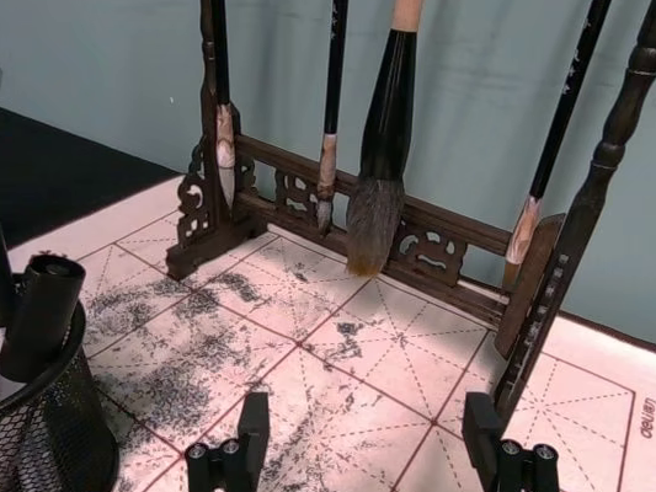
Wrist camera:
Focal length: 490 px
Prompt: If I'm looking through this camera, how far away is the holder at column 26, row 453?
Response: ~182 mm

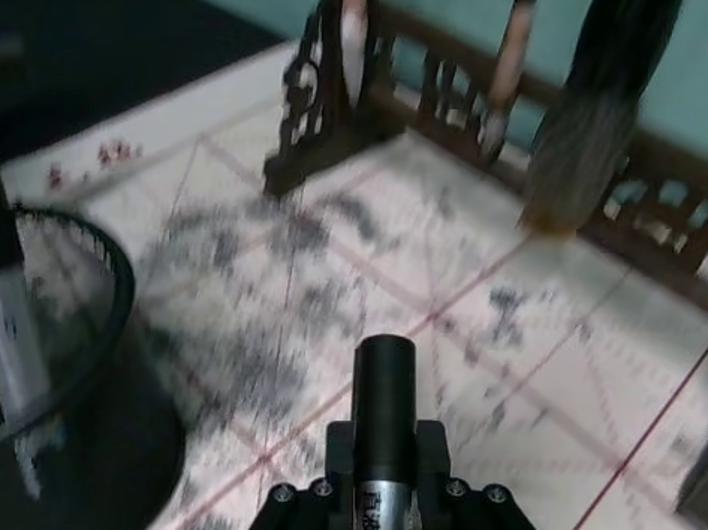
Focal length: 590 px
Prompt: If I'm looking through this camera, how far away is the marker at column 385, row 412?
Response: ~152 mm

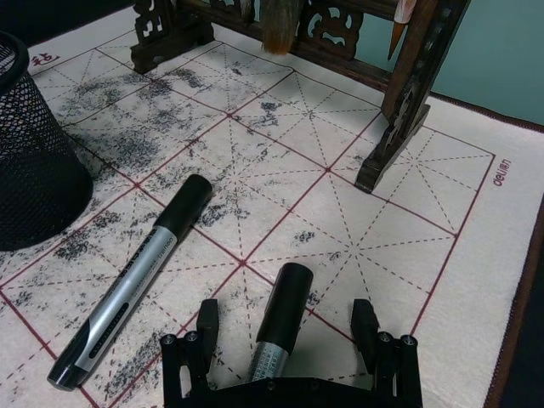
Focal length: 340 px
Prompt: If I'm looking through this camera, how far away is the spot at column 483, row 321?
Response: ~183 mm

